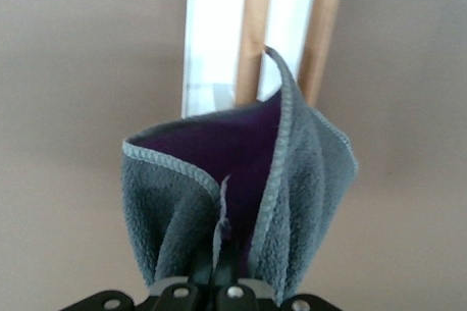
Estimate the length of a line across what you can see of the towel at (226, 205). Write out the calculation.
Physical span ≈ 16.0 cm
Endpoints: (138, 263), (340, 132)
Span in the image = √((340 - 138)² + (263 - 132)²) = 241 px
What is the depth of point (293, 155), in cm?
23.2
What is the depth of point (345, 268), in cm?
47.8
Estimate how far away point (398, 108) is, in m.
0.379
